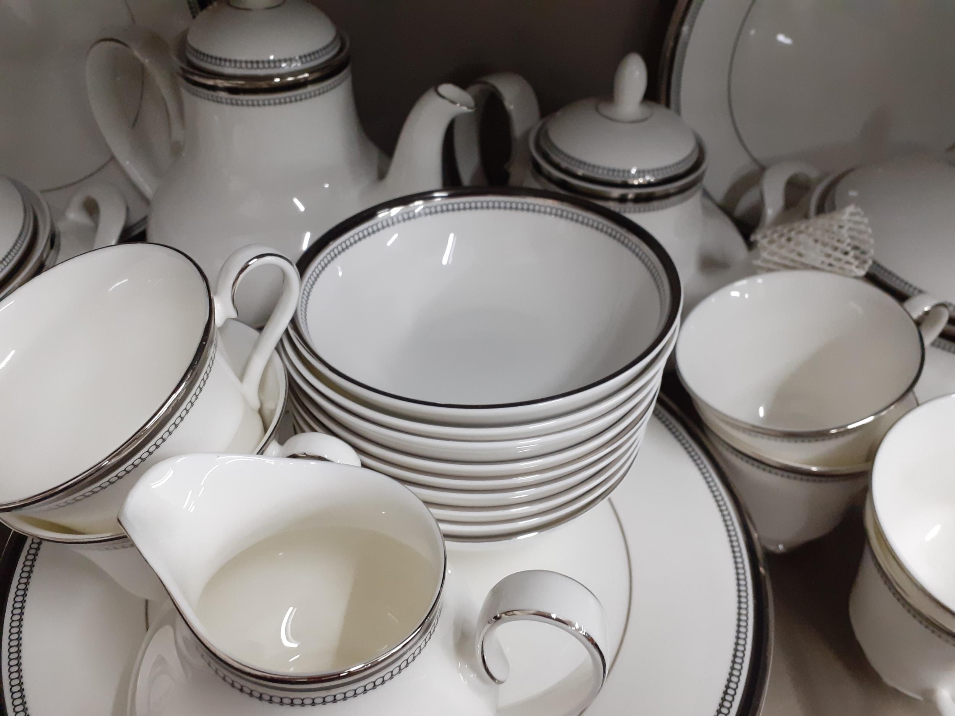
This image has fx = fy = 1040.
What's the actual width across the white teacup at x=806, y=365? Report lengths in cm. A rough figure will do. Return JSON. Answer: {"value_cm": 9}
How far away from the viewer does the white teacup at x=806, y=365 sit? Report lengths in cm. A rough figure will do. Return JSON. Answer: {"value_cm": 39}
